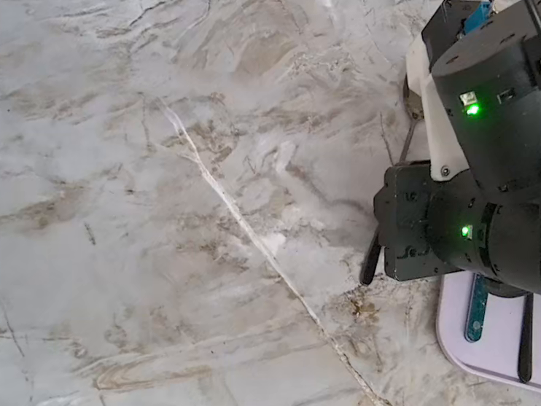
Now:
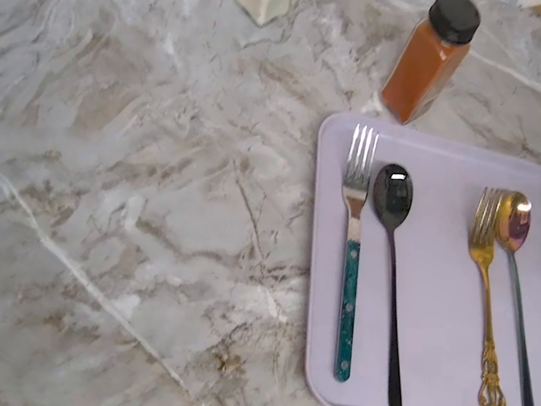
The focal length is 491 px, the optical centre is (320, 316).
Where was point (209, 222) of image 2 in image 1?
[353, 172]
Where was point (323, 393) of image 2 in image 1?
[452, 351]
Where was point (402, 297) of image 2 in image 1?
hidden
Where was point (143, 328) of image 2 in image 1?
[287, 266]
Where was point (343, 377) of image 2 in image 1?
[473, 337]
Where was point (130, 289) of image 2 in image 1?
[277, 228]
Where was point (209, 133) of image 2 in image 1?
[359, 85]
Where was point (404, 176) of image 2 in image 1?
out of view
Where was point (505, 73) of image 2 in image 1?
out of view
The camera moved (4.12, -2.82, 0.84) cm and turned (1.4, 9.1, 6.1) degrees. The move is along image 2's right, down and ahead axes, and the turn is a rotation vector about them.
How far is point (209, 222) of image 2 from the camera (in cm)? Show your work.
In image 1: (353, 172)
Lens distortion: small, but non-square pixels can throw off triangulation
Depth ≈ 39.5 cm
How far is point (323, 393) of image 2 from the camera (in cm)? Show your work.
In image 1: (452, 351)
Lens distortion: small
Corrected for the turn = (452, 351) rotated by (-1.4, -9.1, -6.1) degrees = (375, 352)
Parallax in x = 375 - 323 = 52 px
Pixels from centre = 375 - 320 = 55 px
Depth = (focal length × move right - pixels from centre × move ahead) / parallax = (491 × 4.12 - 55 × 0.84) / 52 = (2022.92 - 46.2) / 52 = 1976.72 / 52 = 38.0 cm
